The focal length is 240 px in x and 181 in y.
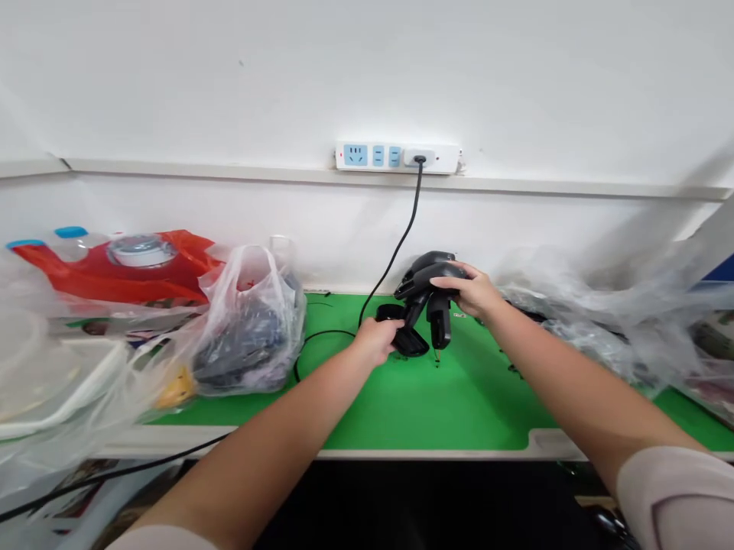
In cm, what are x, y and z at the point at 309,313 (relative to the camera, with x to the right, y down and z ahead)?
(-11.8, 11.0, 53.3)

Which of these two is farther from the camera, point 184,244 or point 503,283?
point 503,283

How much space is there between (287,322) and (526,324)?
351mm

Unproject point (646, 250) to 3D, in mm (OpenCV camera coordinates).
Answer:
(559, -64, 424)

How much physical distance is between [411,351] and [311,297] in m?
0.30

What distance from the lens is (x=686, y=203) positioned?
385 mm

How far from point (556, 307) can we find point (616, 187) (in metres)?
0.30

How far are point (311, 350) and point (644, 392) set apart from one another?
0.52 meters

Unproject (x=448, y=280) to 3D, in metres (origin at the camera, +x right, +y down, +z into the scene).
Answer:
(0.130, 0.013, 0.364)

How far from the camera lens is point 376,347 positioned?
1.141 ft

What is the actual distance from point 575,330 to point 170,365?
60.4 cm

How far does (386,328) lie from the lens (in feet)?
1.22

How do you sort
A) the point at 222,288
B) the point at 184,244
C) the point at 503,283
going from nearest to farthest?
the point at 222,288
the point at 184,244
the point at 503,283

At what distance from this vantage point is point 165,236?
1.367 feet

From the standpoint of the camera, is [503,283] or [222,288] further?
[503,283]

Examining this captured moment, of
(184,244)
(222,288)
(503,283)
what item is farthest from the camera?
(503,283)

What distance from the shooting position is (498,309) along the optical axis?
33.2 centimetres

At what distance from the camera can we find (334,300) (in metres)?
0.57

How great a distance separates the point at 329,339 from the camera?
1.490 feet

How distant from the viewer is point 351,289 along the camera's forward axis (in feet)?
1.90

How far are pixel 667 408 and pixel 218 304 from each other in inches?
27.88

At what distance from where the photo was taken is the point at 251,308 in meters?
0.38
